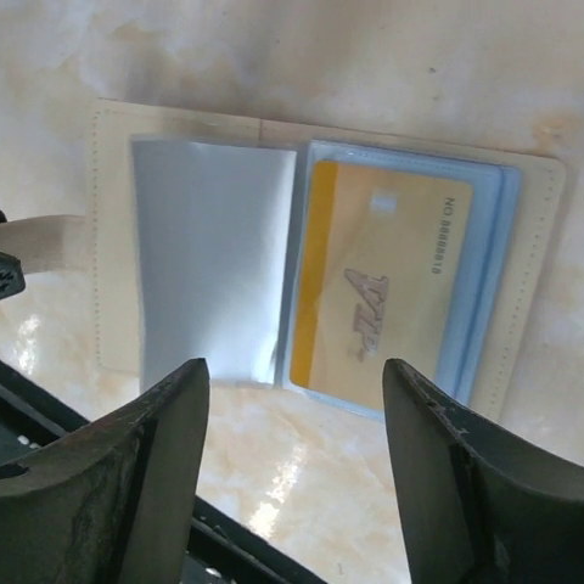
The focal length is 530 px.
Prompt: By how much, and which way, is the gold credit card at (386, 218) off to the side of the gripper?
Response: 1.2 inches right

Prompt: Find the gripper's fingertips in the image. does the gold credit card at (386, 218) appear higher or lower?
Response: higher

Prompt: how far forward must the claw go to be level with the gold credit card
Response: 2.1 inches

